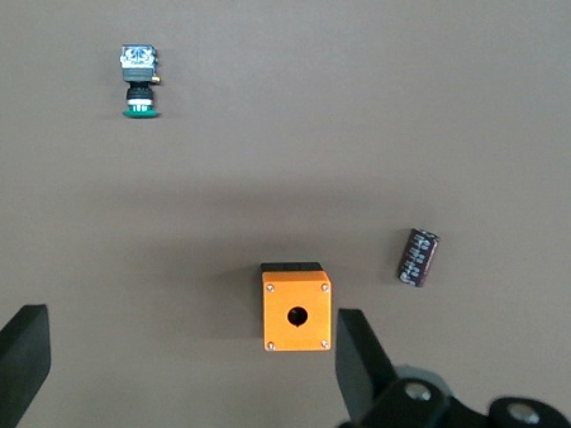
**Please report the distance between the fingertips and the orange box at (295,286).**
15.1 inches.

